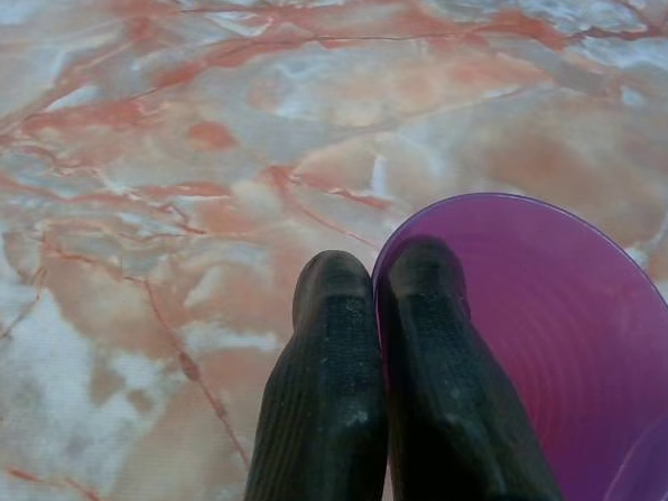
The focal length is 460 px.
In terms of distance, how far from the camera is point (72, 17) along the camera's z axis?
0.30 metres

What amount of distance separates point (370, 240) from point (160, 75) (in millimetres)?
166

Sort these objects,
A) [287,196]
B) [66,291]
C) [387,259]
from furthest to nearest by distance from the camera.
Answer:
[287,196] > [66,291] > [387,259]

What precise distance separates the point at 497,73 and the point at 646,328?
9.70 inches

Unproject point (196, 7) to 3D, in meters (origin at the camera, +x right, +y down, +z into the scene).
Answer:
(-0.096, -0.170, 0.319)

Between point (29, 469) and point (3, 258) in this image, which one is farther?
point (3, 258)

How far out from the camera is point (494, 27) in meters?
0.34

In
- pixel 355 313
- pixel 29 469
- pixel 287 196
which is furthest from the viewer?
pixel 287 196

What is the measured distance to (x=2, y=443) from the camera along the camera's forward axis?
153 millimetres

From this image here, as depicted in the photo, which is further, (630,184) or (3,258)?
(630,184)

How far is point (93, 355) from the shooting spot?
17.3 centimetres

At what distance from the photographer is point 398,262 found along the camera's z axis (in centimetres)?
9.6

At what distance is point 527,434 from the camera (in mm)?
58

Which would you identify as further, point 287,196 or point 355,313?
point 287,196

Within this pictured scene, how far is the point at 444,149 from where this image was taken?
258 millimetres

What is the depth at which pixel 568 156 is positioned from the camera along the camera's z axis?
0.871 feet

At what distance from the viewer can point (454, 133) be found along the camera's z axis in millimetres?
267

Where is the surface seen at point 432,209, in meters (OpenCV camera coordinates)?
(0.025, -0.010, 0.117)

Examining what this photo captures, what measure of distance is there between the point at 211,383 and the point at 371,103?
18.6 cm

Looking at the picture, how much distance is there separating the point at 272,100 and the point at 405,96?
0.08 m

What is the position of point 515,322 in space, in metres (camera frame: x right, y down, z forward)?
(0.053, 0.021, 0.133)

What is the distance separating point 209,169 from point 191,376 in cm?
10.7

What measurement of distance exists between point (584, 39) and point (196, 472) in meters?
0.39
